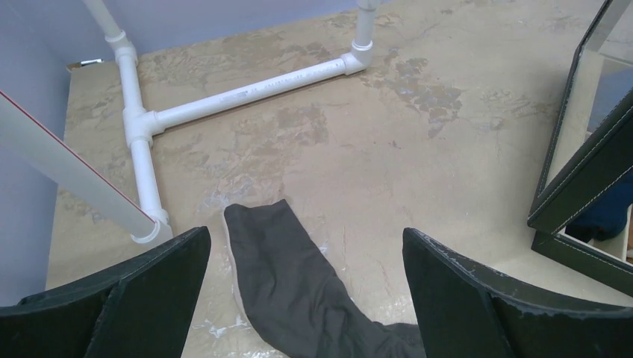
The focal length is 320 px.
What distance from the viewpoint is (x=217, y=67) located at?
0.561m

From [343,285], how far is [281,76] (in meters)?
0.329

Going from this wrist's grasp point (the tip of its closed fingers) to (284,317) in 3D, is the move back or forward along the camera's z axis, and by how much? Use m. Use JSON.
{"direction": "forward", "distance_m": 0.172}

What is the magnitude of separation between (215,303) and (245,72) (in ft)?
1.229

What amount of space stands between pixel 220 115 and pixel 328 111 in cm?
16.9

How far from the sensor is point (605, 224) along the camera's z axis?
0.353m

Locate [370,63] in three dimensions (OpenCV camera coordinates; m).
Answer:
(0.086, -0.201, 0.555)

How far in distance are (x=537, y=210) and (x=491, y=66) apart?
1.014 feet

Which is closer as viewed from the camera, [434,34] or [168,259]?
[168,259]

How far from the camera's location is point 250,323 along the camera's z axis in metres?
0.354

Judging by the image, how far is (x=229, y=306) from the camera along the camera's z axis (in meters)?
0.364

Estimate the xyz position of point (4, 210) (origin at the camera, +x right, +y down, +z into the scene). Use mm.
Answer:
(-375, 36, 379)

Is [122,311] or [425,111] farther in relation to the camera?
[425,111]

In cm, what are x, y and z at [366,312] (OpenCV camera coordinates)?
(5.1, 14.7, 35.8)

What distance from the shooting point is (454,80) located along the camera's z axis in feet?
1.738

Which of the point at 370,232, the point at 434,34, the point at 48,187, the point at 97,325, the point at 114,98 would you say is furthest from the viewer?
the point at 434,34

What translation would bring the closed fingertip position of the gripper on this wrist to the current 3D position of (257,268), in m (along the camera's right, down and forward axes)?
(-0.061, 0.071, 0.200)

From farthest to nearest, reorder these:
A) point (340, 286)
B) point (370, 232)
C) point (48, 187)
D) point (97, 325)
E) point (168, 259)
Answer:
1. point (48, 187)
2. point (370, 232)
3. point (340, 286)
4. point (168, 259)
5. point (97, 325)

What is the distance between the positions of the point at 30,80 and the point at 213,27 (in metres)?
0.297

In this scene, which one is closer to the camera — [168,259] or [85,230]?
[168,259]

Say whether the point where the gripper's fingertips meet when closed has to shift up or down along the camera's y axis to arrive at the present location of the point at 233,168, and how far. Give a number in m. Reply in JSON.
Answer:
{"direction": "up", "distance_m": 0.042}

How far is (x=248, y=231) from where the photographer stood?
0.367 m

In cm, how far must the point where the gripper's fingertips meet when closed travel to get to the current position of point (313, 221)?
26.6

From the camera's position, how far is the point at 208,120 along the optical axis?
50.0 cm

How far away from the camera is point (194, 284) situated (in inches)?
5.11

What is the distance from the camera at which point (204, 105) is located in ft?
1.582

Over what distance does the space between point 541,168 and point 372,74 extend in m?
0.291
